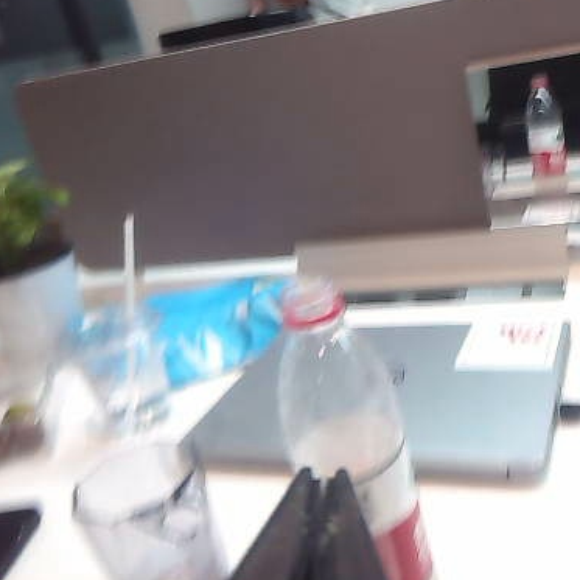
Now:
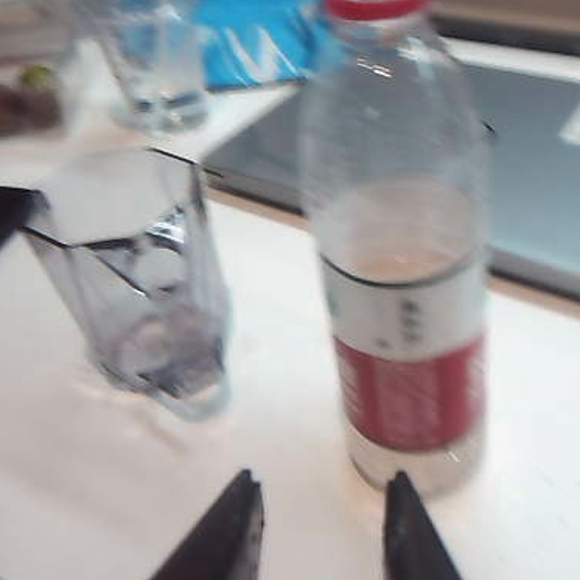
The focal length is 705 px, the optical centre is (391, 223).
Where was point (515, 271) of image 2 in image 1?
[437, 468]
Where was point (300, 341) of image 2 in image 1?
hidden
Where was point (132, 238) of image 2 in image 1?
[159, 506]
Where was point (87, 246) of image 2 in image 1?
[127, 521]
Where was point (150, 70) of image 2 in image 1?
[122, 387]
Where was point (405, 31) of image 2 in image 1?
[329, 328]
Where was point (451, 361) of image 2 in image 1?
[401, 532]
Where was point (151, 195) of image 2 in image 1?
[158, 477]
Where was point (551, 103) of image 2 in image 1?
[442, 343]
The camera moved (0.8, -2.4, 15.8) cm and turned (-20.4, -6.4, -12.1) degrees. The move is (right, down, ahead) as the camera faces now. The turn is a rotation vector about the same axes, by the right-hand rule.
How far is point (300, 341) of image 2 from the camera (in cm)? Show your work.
Match in image 1: hidden, so can't triangulate
Depth by eye: about 38.5 cm
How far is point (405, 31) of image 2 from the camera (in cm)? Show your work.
Match in image 1: (329, 328)
Lens distortion: small
Without the rotation = (329, 328) rotated by (20.4, 6.4, 12.1) degrees = (414, 69)
Disparity in y = 69 - 31 = 38 px
Pixels from centre = 69 - 223 = -154 px
Depth = (focal length * move down - pixels from centre * move ahead) / disparity = (705 * (-2.4) - (-154) * 15.8) / 38 = (-1692 - (-2433.2)) / 38 = 741.2 / 38 = 19.5 cm
